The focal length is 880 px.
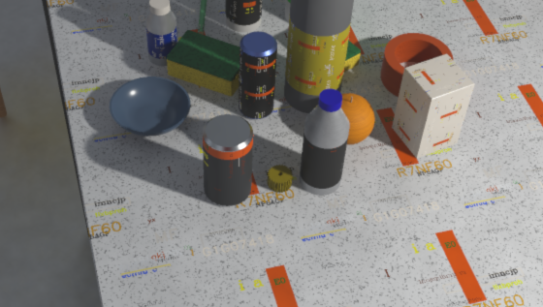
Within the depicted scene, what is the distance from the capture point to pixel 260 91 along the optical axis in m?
1.286

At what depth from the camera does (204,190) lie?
1233 mm

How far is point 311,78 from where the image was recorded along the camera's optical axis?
1.293m

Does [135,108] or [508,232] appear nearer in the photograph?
[508,232]

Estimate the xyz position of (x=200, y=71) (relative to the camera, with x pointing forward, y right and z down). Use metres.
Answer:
(1.352, -0.108, -0.125)

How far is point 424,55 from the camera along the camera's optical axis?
142.0 cm

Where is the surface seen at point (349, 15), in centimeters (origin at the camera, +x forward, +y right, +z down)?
(123.0, 10.9, -19.3)

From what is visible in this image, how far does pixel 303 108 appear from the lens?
1344mm

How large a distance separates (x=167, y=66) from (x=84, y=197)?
282 mm

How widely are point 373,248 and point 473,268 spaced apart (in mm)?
136

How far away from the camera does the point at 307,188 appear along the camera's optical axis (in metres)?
1.241

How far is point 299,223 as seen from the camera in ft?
3.964

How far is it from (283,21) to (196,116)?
263mm

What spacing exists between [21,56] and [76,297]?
91.5 centimetres

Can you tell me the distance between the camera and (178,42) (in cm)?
138.3
